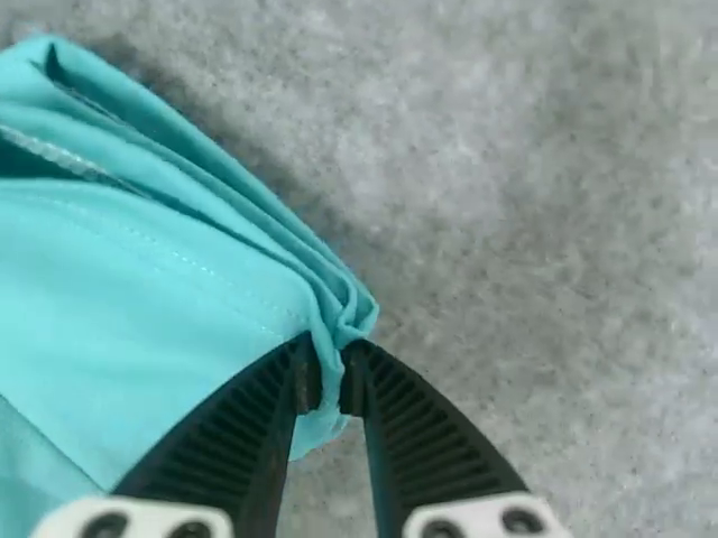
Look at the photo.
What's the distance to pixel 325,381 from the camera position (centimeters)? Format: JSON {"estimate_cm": 12}
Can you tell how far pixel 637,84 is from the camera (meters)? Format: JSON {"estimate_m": 0.15}
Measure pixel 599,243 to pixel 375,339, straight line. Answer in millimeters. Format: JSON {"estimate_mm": 80}
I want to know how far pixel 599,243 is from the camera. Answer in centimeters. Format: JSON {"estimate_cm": 17}
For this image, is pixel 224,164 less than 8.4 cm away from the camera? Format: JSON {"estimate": false}
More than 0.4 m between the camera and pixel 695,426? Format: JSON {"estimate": false}
